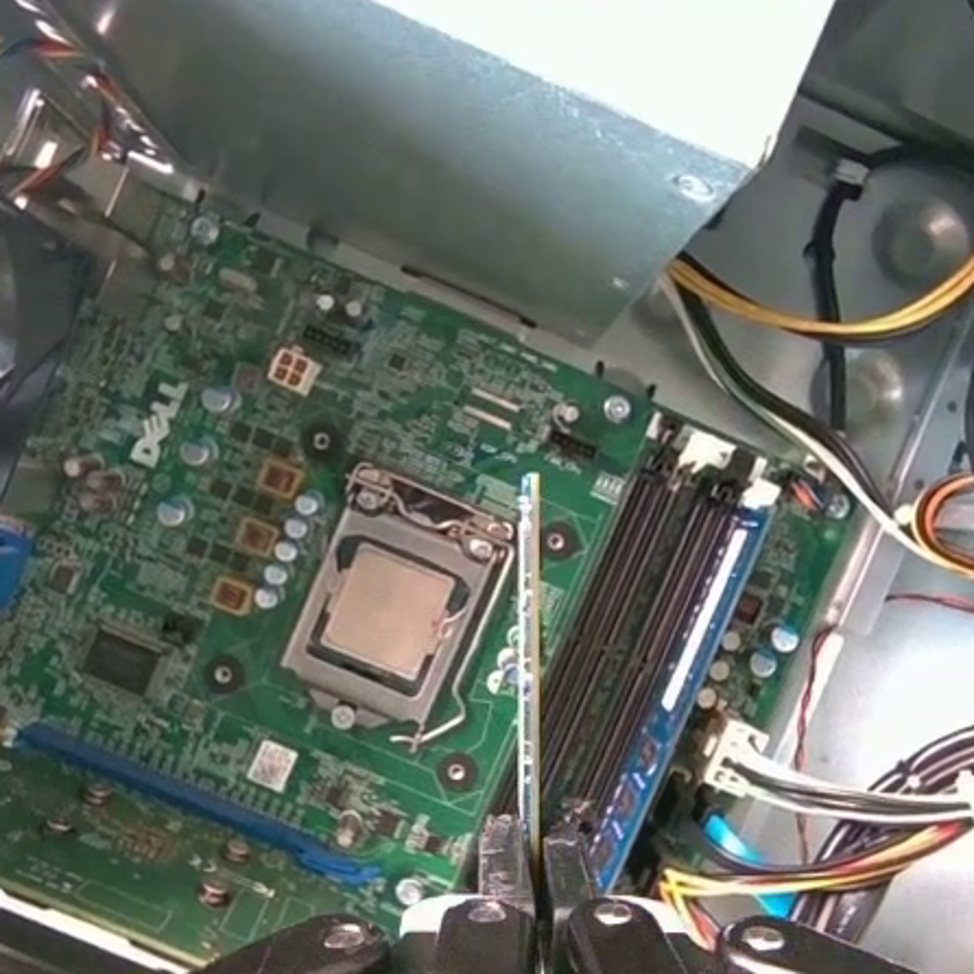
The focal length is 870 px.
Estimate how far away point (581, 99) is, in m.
0.117
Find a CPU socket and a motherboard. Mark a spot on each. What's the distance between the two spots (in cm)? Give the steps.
CPU socket: at (402, 597), depth: about 25.2 cm
Motherboard: at (212, 721), depth: about 25.8 cm
Gap across the image: about 6.9 cm
Depth gap = 25.8 - 25.2 = 0.6 cm
Distance = sqrt(gap across the image^2 + depth gap^2) = sqrt(6.9^2 + 0.6^2) = 6.9 cm
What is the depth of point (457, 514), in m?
0.255
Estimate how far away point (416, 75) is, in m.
0.131
